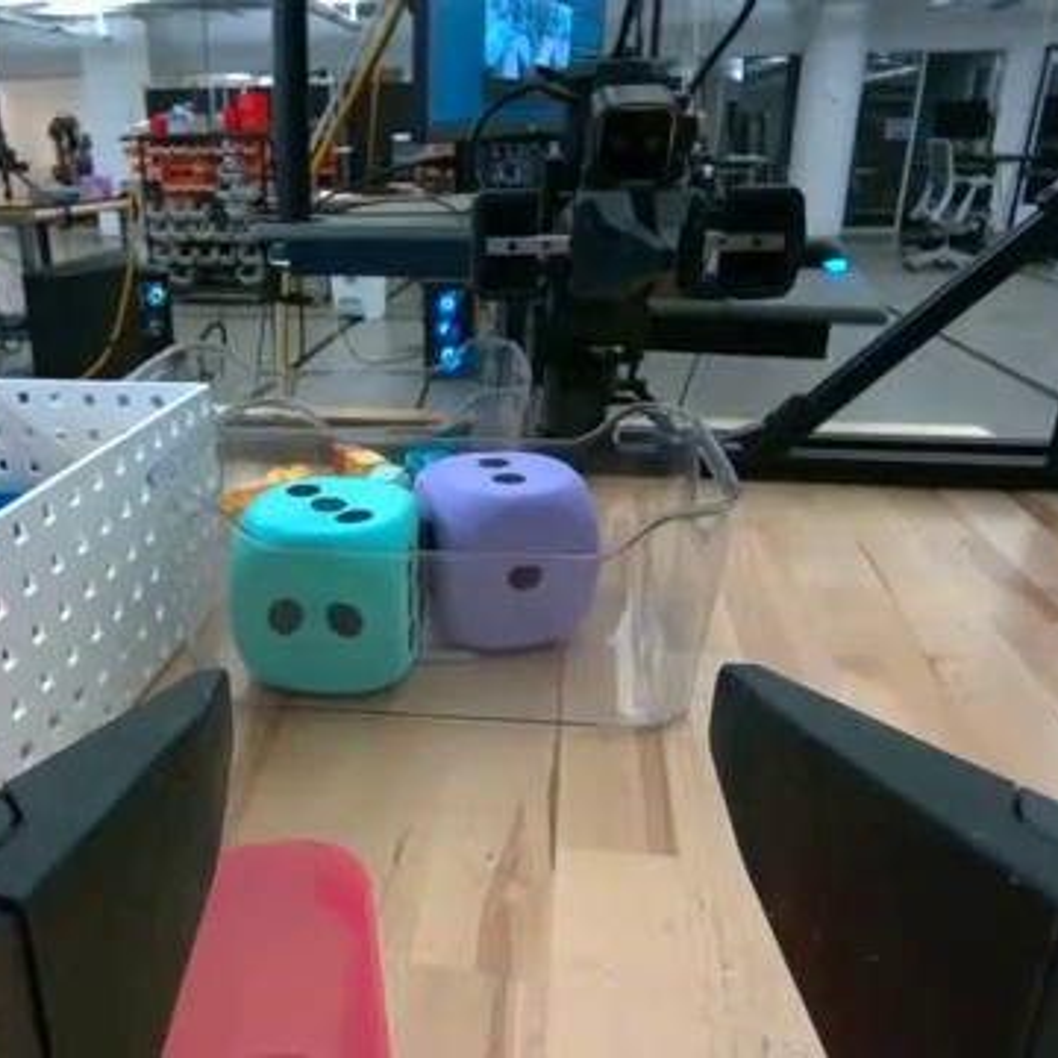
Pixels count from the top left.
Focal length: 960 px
Is the teal die at <324, 583>'s width bigger than 6.3 inches?
Answer:
No.
How far does the teal die at <324, 583> sit from the purple die at <509, 551>?
Answer:
Approximately 3.7 inches.
Please report the distance between the lens and the purple die at <509, 551>.
Answer:
Approximately 18.0 inches.
